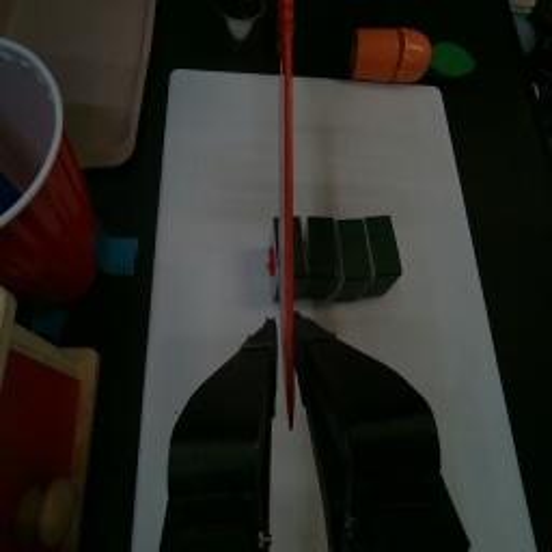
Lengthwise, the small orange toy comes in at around 8 centimetres.
